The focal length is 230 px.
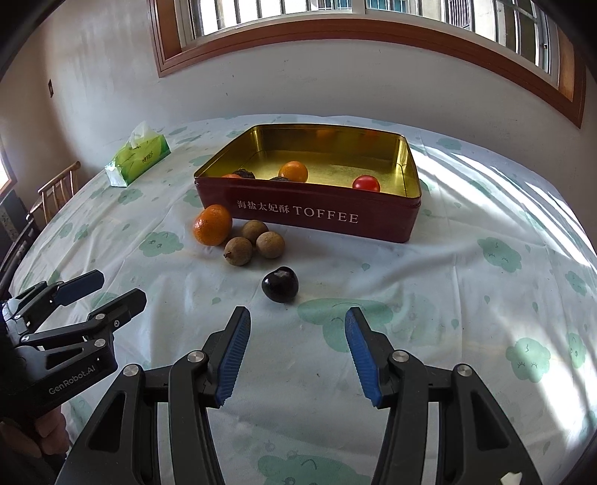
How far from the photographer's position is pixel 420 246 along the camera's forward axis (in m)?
0.20

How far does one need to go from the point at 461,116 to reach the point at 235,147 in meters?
0.60

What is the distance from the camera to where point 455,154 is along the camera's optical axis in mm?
346

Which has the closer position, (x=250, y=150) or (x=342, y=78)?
(x=250, y=150)

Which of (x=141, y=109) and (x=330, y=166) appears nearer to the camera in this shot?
(x=330, y=166)

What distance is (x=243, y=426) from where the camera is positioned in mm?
112

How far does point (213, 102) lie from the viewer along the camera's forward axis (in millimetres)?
664

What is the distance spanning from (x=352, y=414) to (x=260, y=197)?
197 mm

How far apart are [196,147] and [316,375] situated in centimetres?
48.9

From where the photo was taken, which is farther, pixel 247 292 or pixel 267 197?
pixel 267 197

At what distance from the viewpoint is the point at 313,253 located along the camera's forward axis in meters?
0.20

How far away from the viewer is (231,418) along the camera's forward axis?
11.6 centimetres

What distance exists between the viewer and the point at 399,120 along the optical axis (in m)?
0.52

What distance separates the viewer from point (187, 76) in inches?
23.59

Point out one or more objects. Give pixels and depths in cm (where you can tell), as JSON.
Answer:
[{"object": "red toffee tin", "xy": [309, 216], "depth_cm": 21.5}, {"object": "green tissue pack", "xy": [139, 155], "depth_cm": 35.5}, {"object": "barred window", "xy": [373, 22]}, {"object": "dark plum", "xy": [280, 284], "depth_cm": 16.3}, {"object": "red tomato-like fruit", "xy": [366, 184], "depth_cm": 23.2}, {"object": "mandarin", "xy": [212, 225], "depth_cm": 19.8}]

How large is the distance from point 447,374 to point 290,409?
9.7 cm

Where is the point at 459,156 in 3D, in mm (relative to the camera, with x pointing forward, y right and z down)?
(342, 322, -192)

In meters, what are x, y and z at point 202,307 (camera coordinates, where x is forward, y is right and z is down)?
(0.174, -0.078, 0.045)
